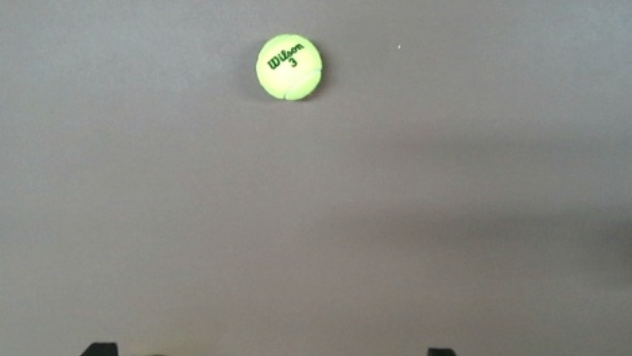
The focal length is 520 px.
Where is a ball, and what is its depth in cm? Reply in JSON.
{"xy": [289, 60], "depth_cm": 52.5}
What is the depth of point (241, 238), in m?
0.626
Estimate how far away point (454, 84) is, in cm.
58.3
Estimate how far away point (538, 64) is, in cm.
57.6
